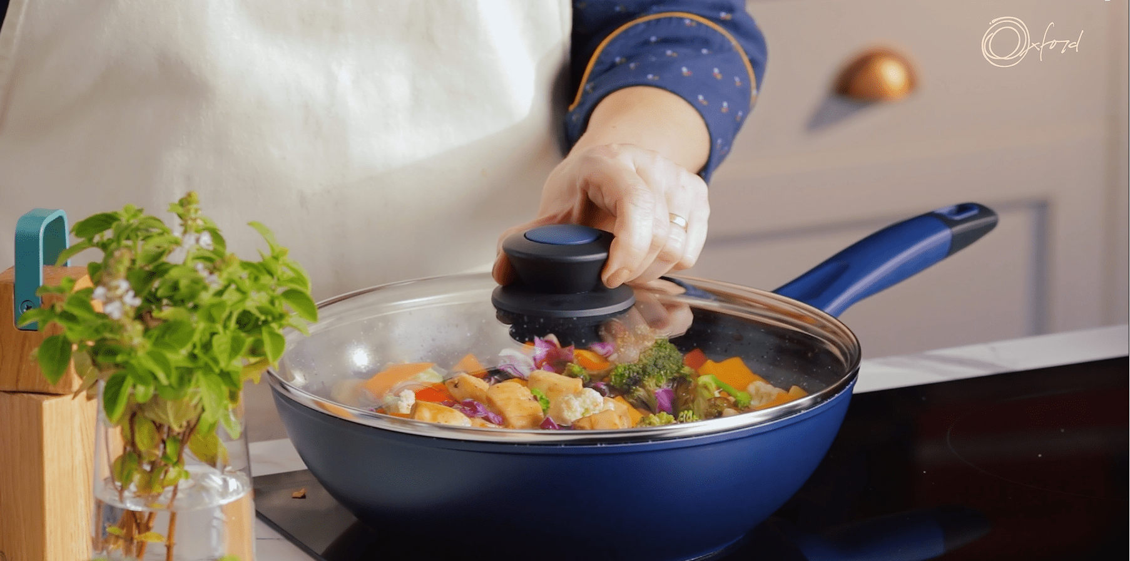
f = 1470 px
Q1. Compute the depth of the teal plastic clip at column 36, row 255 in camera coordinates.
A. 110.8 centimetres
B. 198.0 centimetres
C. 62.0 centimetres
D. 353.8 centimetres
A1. C

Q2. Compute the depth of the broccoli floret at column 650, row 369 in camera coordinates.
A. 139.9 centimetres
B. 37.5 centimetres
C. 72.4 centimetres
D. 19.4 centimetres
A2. C

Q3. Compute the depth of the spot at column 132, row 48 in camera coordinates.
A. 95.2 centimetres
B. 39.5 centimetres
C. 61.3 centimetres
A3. A

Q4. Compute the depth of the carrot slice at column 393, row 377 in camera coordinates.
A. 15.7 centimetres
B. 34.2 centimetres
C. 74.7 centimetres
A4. C

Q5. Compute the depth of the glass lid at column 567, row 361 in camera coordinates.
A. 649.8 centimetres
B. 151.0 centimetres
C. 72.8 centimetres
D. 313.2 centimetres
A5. C

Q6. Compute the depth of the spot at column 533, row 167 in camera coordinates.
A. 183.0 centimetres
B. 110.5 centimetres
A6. B

